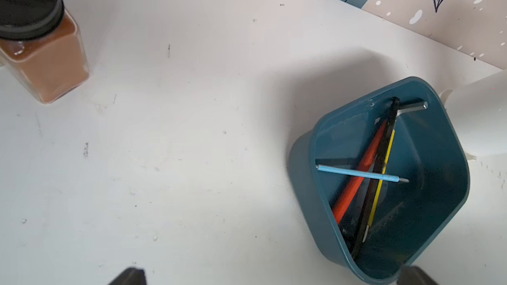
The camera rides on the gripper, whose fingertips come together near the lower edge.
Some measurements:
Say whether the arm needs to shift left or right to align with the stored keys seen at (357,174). right
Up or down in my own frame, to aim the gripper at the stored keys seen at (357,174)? down
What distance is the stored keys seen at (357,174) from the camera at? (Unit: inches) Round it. 13 inches
